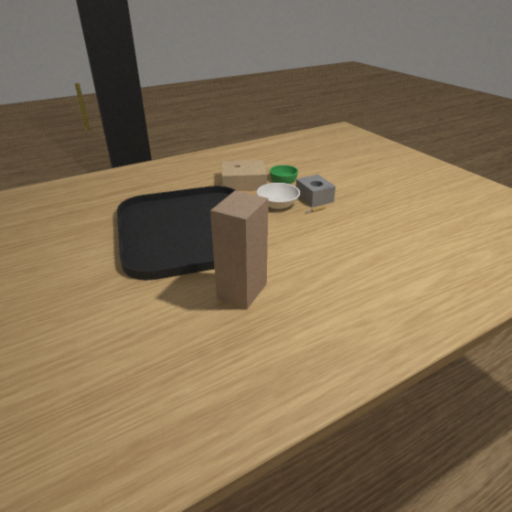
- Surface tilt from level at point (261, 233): 90 deg
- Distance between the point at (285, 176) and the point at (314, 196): 5 inches
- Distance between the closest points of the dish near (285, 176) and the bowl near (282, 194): 2 inches
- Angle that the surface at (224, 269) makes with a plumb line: 0 deg
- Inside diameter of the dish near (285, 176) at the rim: 3 inches
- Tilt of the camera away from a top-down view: 55 deg
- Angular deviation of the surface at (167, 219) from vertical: 90 deg
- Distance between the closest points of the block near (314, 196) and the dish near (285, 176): 2 inches
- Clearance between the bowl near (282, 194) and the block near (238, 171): 1 inch
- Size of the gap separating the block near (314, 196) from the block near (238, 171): 3 inches
